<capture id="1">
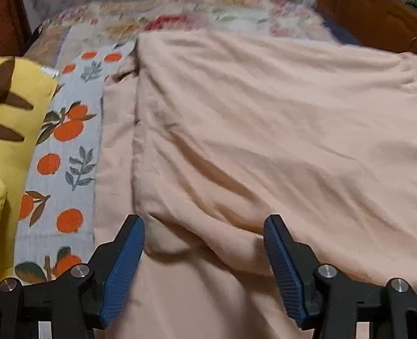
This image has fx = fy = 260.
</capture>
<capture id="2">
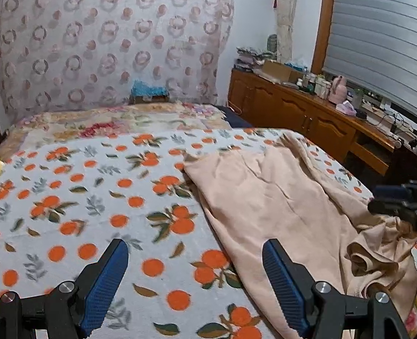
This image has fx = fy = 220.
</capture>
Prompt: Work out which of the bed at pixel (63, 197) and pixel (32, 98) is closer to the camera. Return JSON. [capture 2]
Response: {"result": "bed at pixel (63, 197)"}

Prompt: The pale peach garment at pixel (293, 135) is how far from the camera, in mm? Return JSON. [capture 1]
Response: {"result_mm": 177}

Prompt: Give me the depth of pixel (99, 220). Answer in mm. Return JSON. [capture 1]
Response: {"result_mm": 146}

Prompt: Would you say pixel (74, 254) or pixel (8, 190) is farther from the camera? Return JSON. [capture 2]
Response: {"result": "pixel (8, 190)"}

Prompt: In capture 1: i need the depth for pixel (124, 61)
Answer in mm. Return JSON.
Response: {"result_mm": 239}

